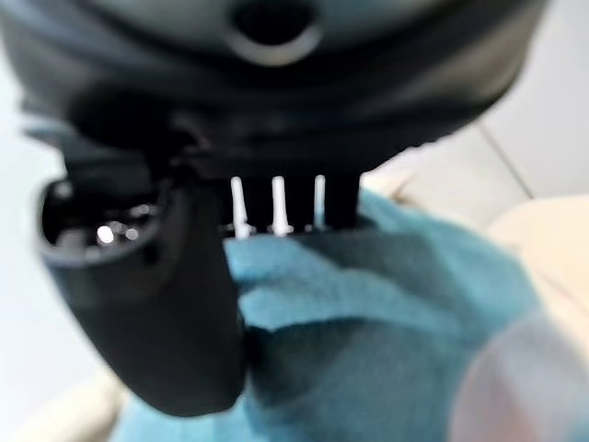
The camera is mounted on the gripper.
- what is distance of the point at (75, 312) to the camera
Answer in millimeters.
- 49mm.
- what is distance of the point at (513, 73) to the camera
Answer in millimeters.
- 53mm.
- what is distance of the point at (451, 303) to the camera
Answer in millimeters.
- 116mm.
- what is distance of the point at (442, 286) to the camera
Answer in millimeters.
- 116mm.
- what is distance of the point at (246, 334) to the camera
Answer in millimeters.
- 95mm.
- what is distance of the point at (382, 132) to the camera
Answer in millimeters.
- 55mm.
